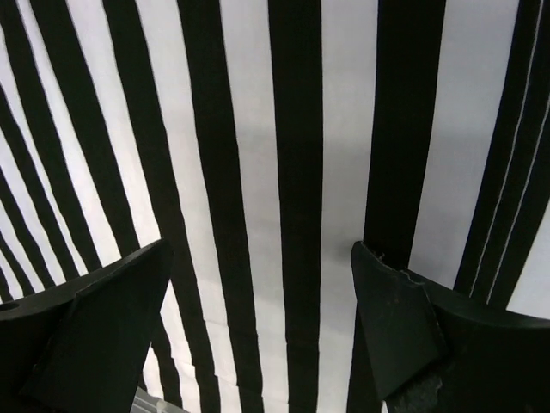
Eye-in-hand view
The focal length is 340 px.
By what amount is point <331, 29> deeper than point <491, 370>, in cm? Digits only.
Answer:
5.8
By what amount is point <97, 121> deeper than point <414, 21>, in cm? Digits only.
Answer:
7.2
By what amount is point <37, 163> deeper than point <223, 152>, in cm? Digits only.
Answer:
5.8
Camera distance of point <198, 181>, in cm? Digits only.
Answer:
17.0
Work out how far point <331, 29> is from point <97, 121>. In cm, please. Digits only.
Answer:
12.9
